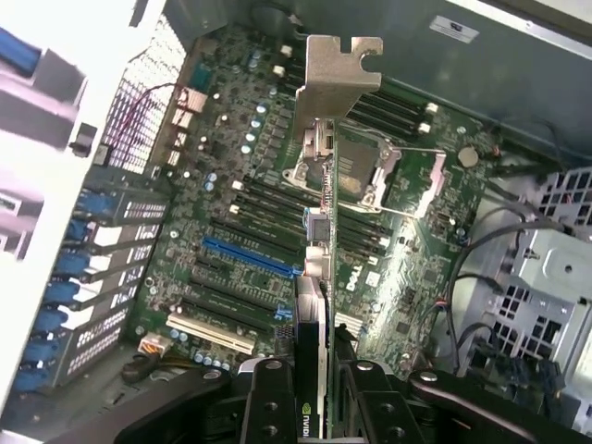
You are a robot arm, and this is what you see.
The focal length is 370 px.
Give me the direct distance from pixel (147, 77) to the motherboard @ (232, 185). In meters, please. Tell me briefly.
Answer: Roughly 0.123 m in a straight line.
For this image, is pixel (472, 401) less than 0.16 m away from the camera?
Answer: yes
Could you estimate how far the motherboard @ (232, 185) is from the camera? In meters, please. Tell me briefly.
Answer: Approximately 0.351 m.
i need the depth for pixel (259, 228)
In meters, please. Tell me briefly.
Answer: I'd say 0.355 m.
